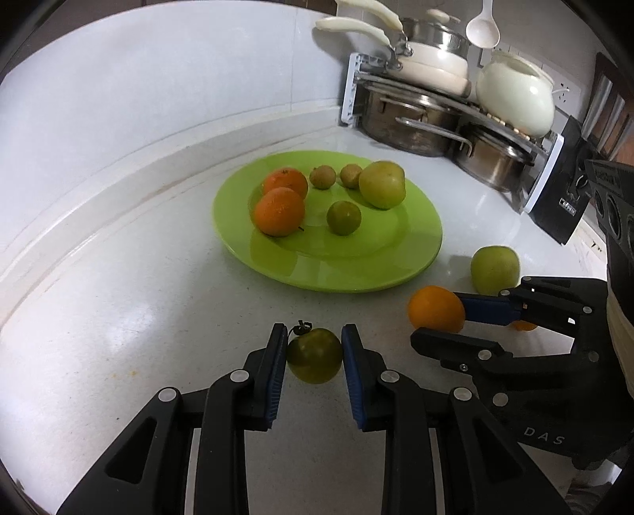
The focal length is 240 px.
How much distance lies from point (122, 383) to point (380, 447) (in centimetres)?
16.5

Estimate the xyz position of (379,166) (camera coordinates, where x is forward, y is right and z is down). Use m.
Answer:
(0.212, 0.062, -0.098)

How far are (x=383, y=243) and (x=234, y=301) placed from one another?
0.430 feet

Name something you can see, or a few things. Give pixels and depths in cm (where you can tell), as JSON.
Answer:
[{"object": "green apple", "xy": [494, 269], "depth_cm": 15.5}, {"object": "green plate", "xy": [396, 273], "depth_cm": 16.6}, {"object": "black box", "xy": [562, 202]}, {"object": "small green fruit", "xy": [343, 218], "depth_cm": 19.3}, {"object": "stem", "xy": [302, 328], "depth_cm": 11.6}, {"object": "orange", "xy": [436, 309], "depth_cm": 12.2}]

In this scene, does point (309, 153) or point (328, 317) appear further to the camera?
point (309, 153)

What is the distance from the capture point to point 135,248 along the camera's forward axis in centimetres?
18.7

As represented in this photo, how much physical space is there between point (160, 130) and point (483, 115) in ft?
1.488

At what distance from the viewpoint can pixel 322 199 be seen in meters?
0.241

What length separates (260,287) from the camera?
0.172 m

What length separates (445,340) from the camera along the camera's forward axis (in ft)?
0.354

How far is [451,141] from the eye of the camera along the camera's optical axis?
38.0cm

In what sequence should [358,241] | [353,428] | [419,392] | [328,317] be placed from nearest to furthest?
[419,392] < [353,428] < [328,317] < [358,241]

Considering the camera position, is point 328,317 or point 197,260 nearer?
point 328,317

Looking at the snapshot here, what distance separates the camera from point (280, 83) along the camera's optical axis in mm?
297

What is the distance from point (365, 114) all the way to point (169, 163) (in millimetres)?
359

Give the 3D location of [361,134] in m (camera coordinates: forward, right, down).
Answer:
(0.422, 0.092, -0.267)

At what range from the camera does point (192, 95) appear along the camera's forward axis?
21.2 centimetres

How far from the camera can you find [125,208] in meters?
0.216
